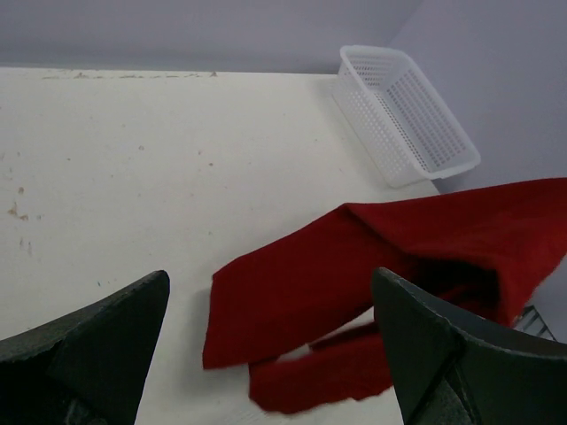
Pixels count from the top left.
Input: quick q: pixel (218, 215) under 90 cm from the cam?
Output: Yes.
Input: What's the z-distance of pixel (28, 152) from the camera (centimeters)?
Output: 45 cm.
Input: What's the as-the-crow-flies distance from pixel (212, 74) to pixel (149, 227) (centimeters)?
Output: 35 cm.
Input: I want to know how far pixel (95, 346) is from the camera. (Unit: centimeters)
Output: 9 cm.
